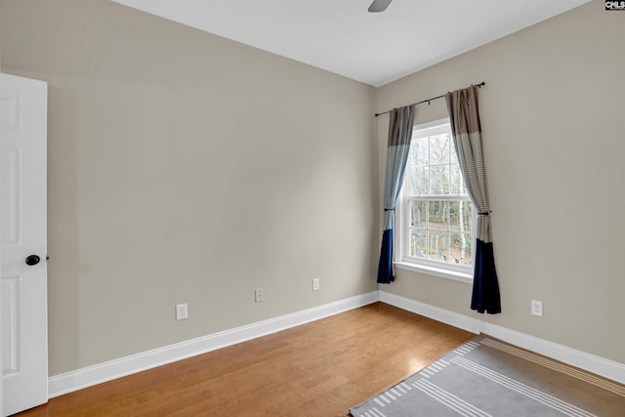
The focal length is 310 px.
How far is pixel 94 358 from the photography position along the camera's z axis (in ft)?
7.29

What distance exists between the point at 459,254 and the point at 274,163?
7.00ft

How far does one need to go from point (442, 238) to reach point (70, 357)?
3416mm

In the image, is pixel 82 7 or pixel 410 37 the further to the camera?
pixel 410 37

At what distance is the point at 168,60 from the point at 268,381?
2.60m

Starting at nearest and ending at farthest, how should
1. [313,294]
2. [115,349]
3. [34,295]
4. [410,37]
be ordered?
[34,295]
[115,349]
[410,37]
[313,294]

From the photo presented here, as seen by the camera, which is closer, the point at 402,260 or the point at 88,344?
the point at 88,344

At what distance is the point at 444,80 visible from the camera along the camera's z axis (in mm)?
3232

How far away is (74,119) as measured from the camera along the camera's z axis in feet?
7.09

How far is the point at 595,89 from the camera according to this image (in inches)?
90.0

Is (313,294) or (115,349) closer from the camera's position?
(115,349)

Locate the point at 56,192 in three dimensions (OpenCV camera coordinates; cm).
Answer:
(-173, -11, 211)

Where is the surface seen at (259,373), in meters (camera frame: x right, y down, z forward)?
(-0.40, 1.24, 2.34)

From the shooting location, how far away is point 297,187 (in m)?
3.26

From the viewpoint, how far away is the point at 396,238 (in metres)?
3.83

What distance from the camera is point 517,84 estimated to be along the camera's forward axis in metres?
2.69

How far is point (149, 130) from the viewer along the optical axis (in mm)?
2438

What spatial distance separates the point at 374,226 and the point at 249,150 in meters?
1.91

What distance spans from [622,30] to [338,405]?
3183 millimetres

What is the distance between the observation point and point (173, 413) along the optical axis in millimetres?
1916

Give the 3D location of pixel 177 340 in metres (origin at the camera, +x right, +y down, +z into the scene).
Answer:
(-1.11, 1.08, 2.55)

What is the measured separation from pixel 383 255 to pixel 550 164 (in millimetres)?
1888

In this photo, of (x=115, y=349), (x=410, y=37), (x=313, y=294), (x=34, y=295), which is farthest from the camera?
(x=313, y=294)
